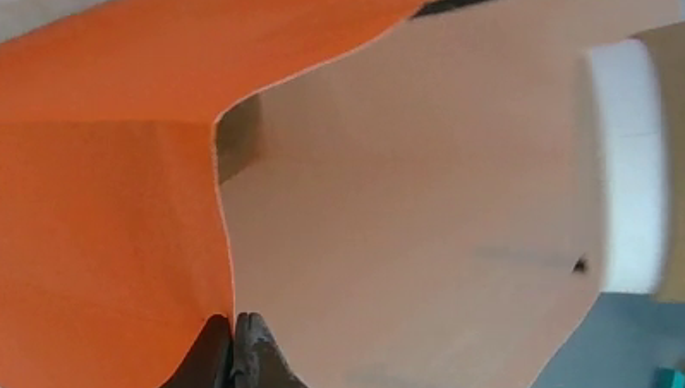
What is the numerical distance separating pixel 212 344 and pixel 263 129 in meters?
0.30

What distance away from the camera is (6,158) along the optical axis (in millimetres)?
177

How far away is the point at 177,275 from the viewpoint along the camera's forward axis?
147mm

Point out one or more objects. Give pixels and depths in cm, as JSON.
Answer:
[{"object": "orange bag", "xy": [60, 218], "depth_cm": 17.0}]

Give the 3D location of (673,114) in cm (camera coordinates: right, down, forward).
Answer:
(7.0, -1.7, 17.1)

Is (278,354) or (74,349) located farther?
(74,349)

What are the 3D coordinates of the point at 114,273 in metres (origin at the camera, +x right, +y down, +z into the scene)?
(-0.053, 0.018, 0.165)

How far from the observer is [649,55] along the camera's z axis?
7.06 inches

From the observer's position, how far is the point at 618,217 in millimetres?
176

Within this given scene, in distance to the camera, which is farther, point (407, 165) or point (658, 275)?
point (407, 165)

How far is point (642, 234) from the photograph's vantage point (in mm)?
176

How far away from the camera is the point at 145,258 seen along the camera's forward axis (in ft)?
0.50

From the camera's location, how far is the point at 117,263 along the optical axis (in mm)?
162

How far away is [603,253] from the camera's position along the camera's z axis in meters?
0.18

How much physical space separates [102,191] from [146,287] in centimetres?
2.3

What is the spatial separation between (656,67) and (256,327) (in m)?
0.11
